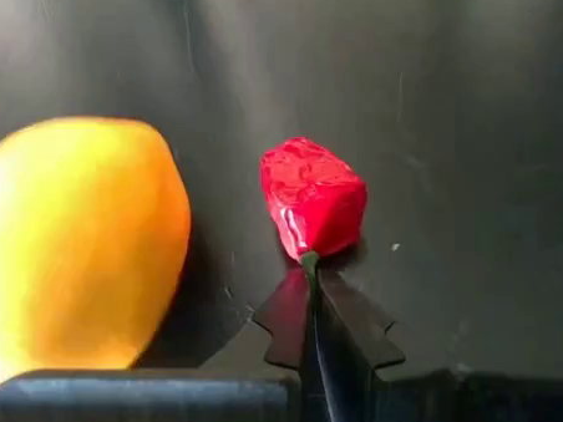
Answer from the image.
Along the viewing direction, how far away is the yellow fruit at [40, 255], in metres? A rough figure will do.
Close to 0.08 metres.
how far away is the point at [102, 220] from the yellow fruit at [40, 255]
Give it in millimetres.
Straight line: 14 millimetres.
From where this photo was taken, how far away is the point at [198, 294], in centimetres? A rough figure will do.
About 12 centimetres.
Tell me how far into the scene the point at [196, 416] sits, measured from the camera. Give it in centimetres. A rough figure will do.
About 3 centimetres.
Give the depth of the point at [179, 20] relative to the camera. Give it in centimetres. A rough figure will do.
Close to 19 centimetres.
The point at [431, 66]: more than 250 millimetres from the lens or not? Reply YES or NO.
NO
